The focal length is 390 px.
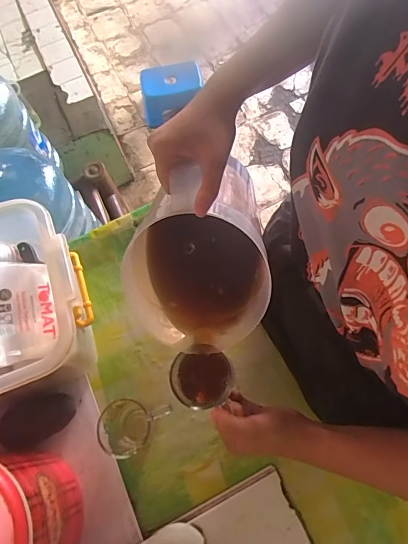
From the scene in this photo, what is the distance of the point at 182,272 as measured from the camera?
0.474 m

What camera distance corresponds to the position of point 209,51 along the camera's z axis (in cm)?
175.1

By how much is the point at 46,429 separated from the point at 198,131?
1.639 ft

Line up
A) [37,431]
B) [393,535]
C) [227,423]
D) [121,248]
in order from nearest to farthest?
[227,423] < [393,535] < [37,431] < [121,248]

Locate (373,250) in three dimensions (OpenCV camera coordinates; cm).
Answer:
(11.1, -1.6, 24.3)

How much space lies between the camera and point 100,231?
70.2 cm

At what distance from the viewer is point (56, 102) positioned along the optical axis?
1273 mm

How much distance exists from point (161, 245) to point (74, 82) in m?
1.122

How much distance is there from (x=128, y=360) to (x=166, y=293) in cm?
23.7

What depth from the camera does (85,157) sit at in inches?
50.74

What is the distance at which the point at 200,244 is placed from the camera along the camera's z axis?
1.567 feet

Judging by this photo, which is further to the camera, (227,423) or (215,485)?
(215,485)

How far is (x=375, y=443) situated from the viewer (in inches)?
15.13

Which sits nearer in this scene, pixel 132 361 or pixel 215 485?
pixel 215 485

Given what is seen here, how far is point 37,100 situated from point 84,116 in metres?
0.170

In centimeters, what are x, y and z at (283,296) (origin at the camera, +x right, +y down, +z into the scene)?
(9.9, 2.6, 46.3)

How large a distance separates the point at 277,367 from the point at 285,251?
0.272 m

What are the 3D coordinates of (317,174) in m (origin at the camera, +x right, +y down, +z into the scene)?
(0.074, -0.063, 0.236)

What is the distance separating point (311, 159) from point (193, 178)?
146 millimetres

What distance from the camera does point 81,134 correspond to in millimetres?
1238

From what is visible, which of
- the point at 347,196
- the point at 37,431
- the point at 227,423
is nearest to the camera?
the point at 347,196

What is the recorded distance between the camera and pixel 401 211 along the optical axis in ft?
0.657

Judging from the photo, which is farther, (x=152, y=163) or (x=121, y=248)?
(x=152, y=163)
